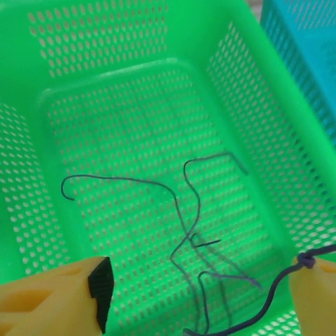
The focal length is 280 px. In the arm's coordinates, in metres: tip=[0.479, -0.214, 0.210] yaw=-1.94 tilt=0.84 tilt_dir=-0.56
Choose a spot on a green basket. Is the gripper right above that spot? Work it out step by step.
Green basket: pixel (14, 210)
Where the gripper would land: (161, 273)
Offset right in the picture ≈ -0.108 m
Offset up in the picture ≈ 0.040 m
Picture right, in the arm's axes = (cos(yaw), sin(yaw)) = (cos(-1.94), sin(-1.94)) = (-0.361, -0.933)
Picture up, in the arm's axes = (-sin(yaw), cos(yaw)) = (0.933, -0.361)
Move = offset right × picture right + offset up × picture up = -0.108 × (-0.361, -0.933) + 0.040 × (0.933, -0.361) = (0.076, 0.086) m
New position = tip + move = (0.479, -0.214) + (0.076, 0.086) = (0.555, -0.128) m
Distance to move = √(0.076² + 0.086²) = 0.115 m
Lined up (within 0.02 m)? 0.115 ≥ 0.02, so no
